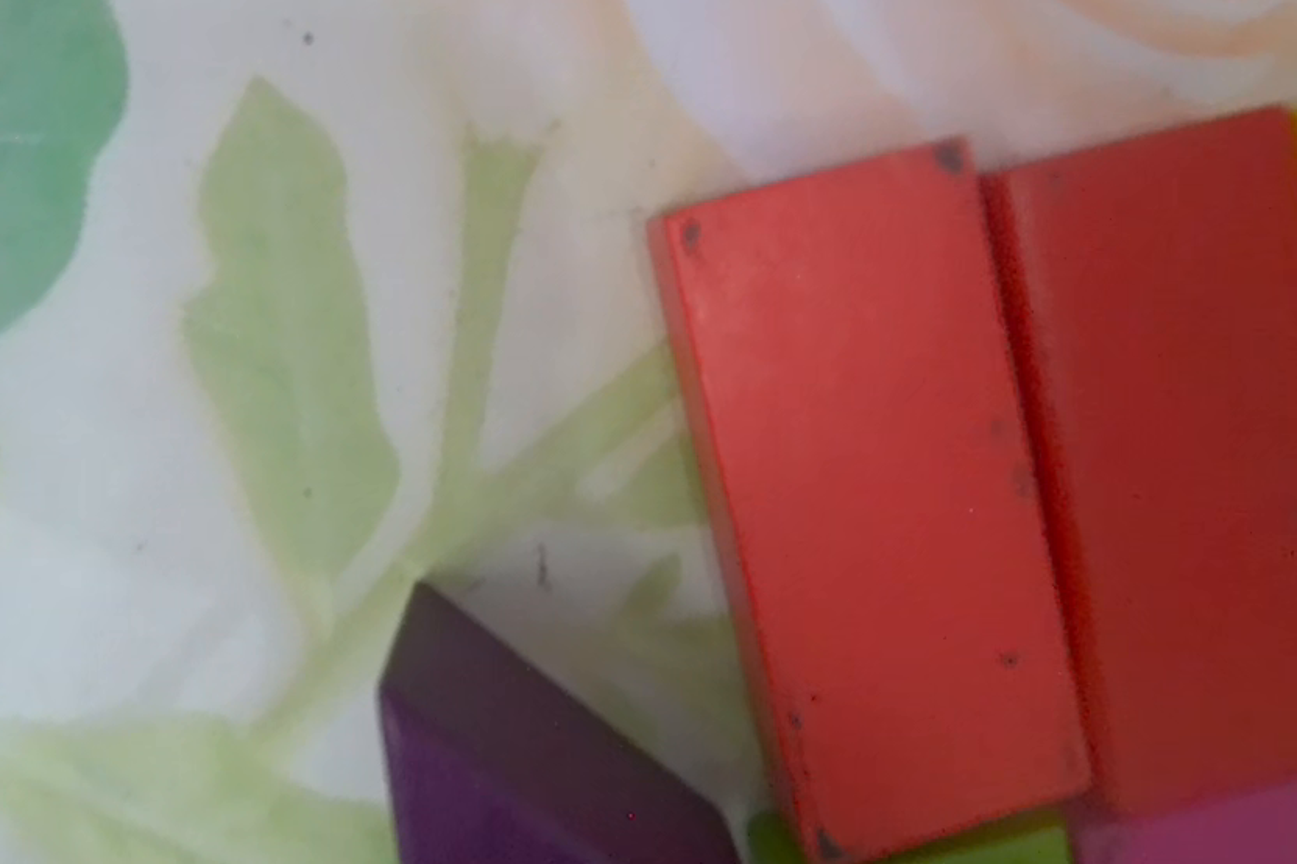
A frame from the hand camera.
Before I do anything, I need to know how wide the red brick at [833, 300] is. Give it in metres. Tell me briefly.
In reality, the red brick at [833, 300] is 0.030 metres wide.
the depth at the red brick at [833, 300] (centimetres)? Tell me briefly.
Seen from the camera, the red brick at [833, 300] lies at a depth of 9.6 centimetres.
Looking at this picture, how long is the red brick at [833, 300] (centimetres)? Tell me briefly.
A ruler laid along the red brick at [833, 300] would read about 6.0 centimetres.
